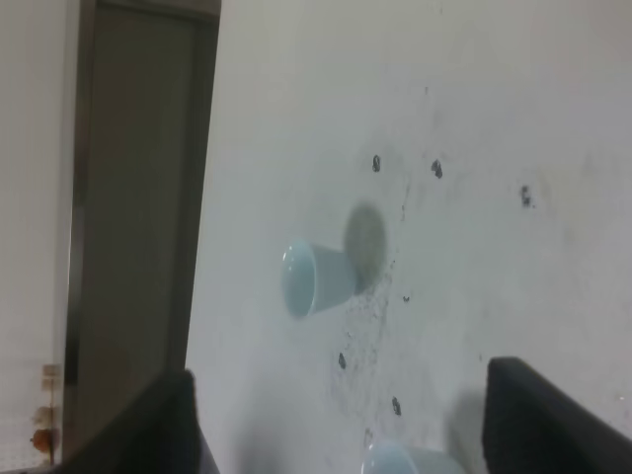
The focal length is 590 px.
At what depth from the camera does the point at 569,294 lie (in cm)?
24.9

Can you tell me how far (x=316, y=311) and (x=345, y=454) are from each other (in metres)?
0.111

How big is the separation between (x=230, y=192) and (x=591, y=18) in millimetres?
482

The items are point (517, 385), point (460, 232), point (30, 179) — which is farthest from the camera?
point (30, 179)

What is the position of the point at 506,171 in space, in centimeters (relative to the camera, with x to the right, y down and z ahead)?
(9.0, -3.3, 28.4)

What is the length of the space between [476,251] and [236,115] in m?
0.430

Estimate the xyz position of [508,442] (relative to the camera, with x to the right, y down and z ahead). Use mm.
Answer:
(35, 37, 108)

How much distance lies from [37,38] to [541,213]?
93.0 cm

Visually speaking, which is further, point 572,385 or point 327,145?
point 327,145

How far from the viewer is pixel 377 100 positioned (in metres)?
0.389

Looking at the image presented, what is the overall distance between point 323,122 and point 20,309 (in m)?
0.871

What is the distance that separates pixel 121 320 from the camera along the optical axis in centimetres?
120.8

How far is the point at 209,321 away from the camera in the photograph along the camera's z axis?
0.734 m

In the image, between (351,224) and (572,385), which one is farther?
(351,224)

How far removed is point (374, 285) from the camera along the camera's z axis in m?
0.387

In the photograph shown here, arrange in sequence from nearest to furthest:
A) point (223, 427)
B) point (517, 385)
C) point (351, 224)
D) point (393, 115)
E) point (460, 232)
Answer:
point (517, 385) < point (460, 232) < point (393, 115) < point (351, 224) < point (223, 427)

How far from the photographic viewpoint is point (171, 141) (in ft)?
3.740

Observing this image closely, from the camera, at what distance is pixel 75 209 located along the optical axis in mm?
1094

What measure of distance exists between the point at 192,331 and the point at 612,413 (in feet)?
2.131

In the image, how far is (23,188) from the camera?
1.018 m

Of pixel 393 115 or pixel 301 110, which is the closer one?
pixel 393 115

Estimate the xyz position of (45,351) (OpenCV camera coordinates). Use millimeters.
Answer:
(-517, 213, 1156)

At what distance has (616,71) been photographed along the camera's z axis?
0.761ft
